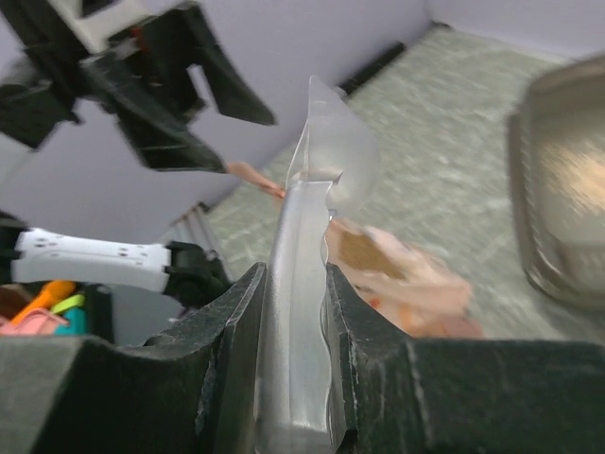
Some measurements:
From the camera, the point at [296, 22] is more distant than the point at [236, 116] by 410 millimetres.
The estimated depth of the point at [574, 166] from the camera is 531 millimetres.
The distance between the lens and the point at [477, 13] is 766 millimetres.
